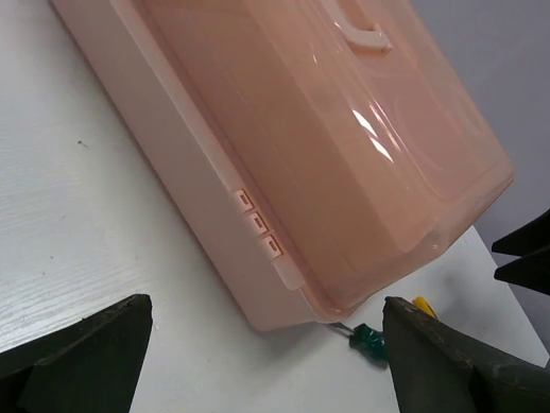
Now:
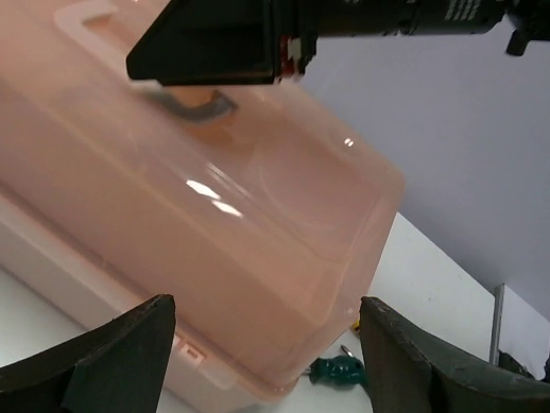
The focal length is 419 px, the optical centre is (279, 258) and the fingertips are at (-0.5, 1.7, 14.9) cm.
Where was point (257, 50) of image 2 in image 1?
out of view
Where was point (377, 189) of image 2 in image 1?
[485, 168]
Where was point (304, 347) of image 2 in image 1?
[378, 273]
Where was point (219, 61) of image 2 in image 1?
out of view
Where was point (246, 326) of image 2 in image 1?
[332, 235]
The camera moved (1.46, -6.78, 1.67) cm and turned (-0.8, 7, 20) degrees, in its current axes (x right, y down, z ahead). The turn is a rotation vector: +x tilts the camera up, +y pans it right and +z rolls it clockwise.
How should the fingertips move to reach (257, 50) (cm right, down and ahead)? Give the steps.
In image 1: out of view, so can't triangulate
Depth ~ 21.4 cm
Right of the camera ~ -1.1 cm
Down from the camera ~ -10.8 cm
From the fingertips = (right, down, depth) - fingertips = (-1.1, -10.8, 21.4) - (-0.5, 1.7, 14.9) = (-0.6, -12.5, 6.5) cm
If I closed now, would that point be between the fingertips? no
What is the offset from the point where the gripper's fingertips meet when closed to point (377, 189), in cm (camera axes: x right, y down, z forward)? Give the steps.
In image 1: (485, 168)
Lens distortion: small
Without the rotation = (485, 168) rotated by (0.8, -7, -20) degrees = (385, 112)
Disparity in y = 112 - 189 = -77 px
Pixels from centre = 112 - 258 = -146 px
Depth = (focal length * move down - pixels from centre * move ahead) / disparity = (419 * (-6.78) - (-146) * 1.67) / (-77) = (-2840.82 - (-243.82)) / (-77) = -2597 / (-77) = 33.7 cm
Right of the camera = (x - centre x) * depth / focal length = (377 - 279) * 33.7 / 419 = 7.9 cm
Down from the camera = (y - centre y) * depth / focal length = (189 - 258) * 33.7 / 419 = -5.5 cm
From the fingertips = (right, down, depth) - fingertips = (7.9, -5.5, 33.7) - (-0.5, 1.7, 14.9) = (8.4, -7.2, 18.8) cm
If I closed now, would that point be between the fingertips? no
